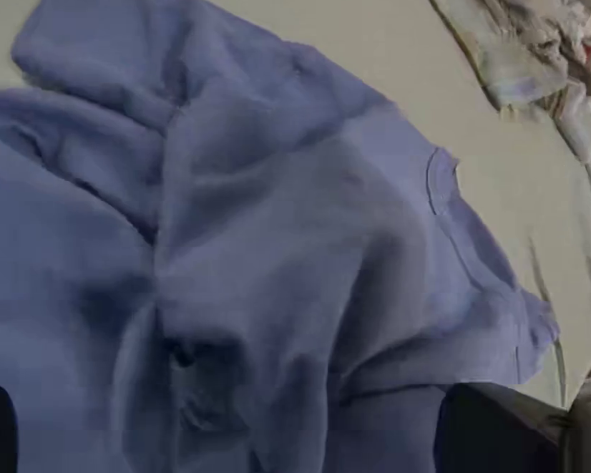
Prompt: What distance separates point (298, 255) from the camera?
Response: 162 mm

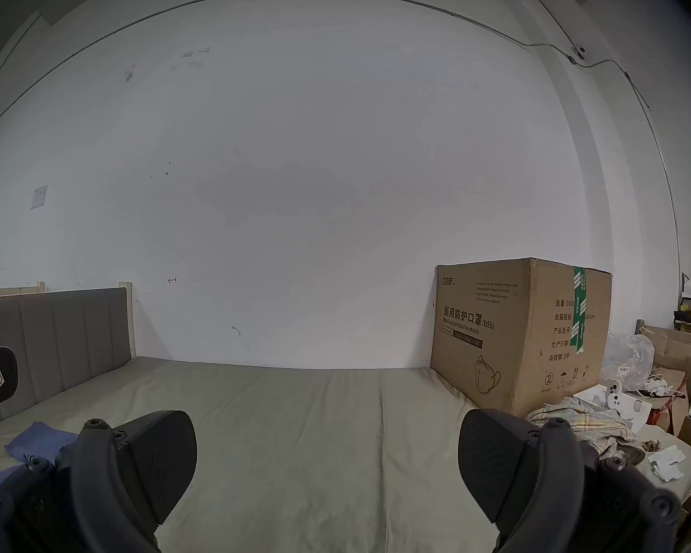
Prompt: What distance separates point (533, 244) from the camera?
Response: 1207 mm

